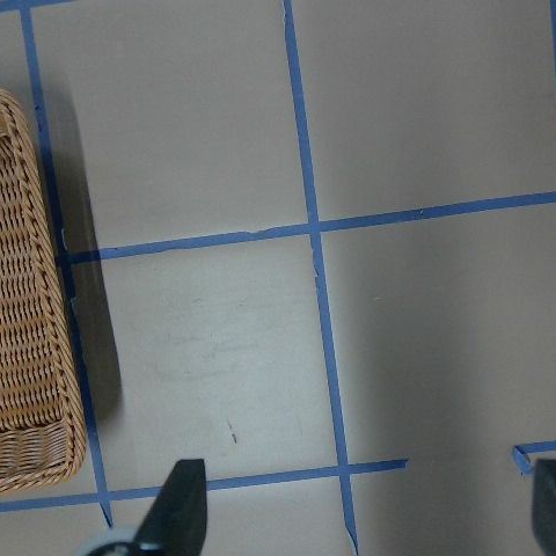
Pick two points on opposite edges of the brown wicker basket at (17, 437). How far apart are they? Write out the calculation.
Real size ≈ 32.3 cm
Edges: (17, 103), (17, 489)
Size in the image = 489 - 103 = 386 px
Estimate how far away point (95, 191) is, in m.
0.50
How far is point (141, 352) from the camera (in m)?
0.52
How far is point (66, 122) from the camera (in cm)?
49.9
